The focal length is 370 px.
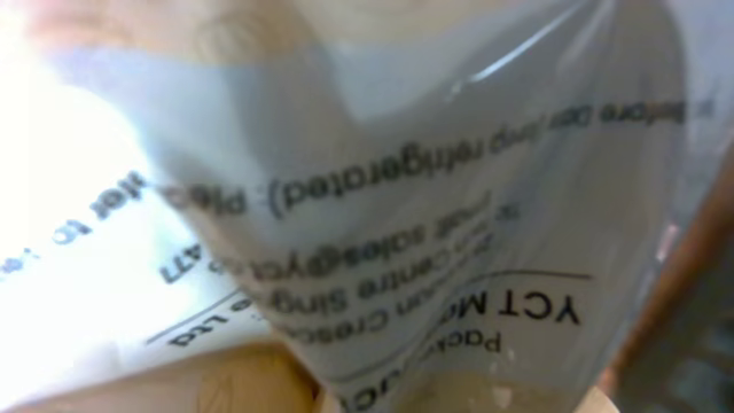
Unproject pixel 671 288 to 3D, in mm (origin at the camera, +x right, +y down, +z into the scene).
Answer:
(225, 61, 275)

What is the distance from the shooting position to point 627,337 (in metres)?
0.27

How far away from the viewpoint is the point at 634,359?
271 mm

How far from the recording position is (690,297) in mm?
266

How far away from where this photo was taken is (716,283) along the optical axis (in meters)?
0.26

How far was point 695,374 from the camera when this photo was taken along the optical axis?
249 mm

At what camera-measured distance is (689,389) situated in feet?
0.81

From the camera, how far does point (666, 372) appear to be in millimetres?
258

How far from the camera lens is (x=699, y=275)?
26.8 centimetres

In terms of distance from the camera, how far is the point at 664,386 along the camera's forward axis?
0.26 m

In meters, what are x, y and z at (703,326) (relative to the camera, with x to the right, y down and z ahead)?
(0.232, 0.083, 0.256)
